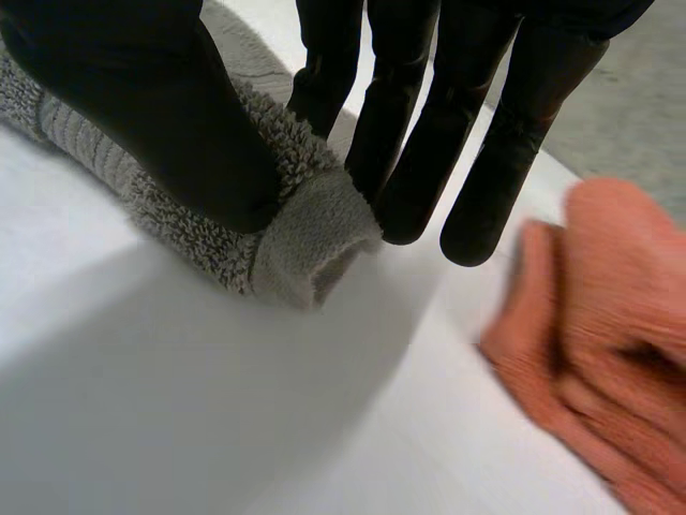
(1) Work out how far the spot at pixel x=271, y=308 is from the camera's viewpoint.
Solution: 14.2 cm or so.
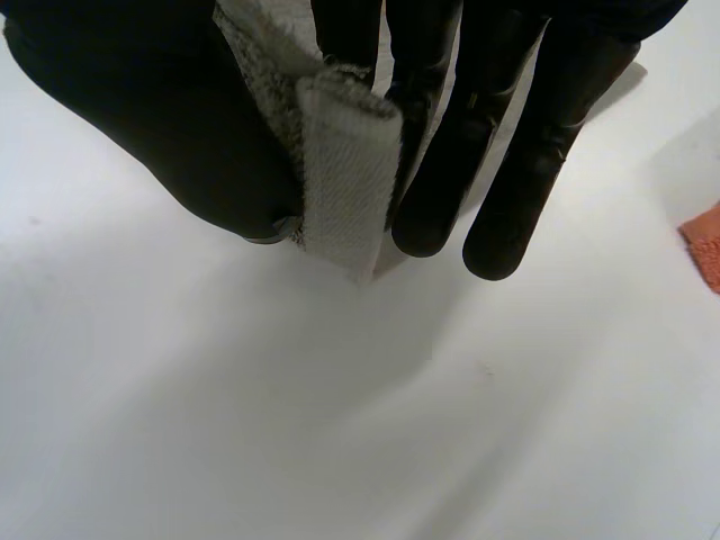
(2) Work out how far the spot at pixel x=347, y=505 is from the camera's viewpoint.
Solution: 16.9 cm or so.
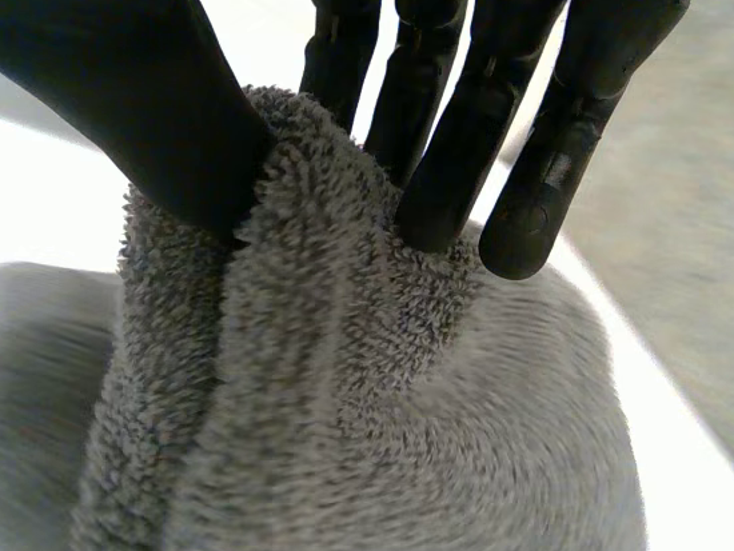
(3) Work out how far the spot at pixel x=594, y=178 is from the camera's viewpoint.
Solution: 75.2 cm or so.
